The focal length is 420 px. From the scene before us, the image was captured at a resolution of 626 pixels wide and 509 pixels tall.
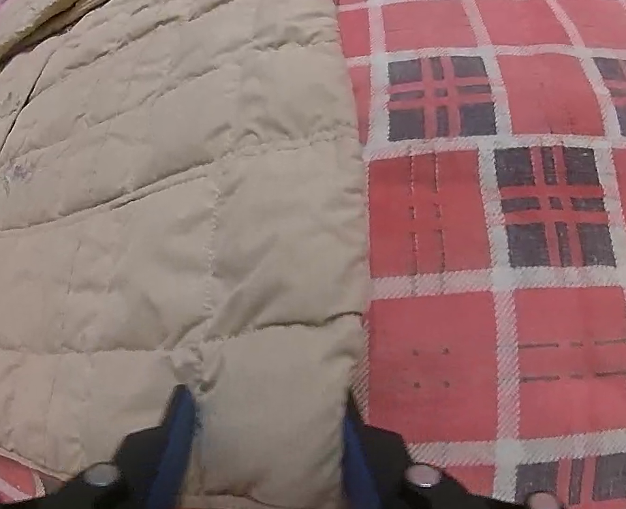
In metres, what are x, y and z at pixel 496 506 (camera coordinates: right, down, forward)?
(0.039, 0.050, 0.068)

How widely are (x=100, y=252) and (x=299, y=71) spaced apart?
105 mm

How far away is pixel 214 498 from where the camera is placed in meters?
0.11

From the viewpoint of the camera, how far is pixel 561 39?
138mm

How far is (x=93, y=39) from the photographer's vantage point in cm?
23.2

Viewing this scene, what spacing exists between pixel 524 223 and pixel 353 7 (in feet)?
0.43

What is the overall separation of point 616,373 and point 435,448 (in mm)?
57

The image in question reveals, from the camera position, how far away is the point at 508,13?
0.15 m

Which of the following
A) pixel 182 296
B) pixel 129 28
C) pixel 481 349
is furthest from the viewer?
pixel 129 28

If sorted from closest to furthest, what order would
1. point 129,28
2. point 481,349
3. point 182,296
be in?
point 481,349, point 182,296, point 129,28

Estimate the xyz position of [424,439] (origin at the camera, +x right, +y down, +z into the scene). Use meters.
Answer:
(0.031, 0.048, 0.101)

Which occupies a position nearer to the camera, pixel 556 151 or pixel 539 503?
pixel 539 503

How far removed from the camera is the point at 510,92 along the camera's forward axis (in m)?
0.13

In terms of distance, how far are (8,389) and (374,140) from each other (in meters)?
0.18

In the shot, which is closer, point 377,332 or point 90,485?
point 90,485

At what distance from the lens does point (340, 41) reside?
163mm

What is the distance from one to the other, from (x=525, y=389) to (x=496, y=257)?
0.129ft

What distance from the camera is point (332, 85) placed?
0.479 ft

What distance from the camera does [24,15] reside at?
0.941 ft

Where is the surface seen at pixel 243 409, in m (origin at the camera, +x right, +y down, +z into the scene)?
(-0.019, 0.044, 0.112)

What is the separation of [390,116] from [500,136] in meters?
0.04

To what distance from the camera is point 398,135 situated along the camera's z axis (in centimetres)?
14.3

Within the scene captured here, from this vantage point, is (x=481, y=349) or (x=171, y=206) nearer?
(x=481, y=349)
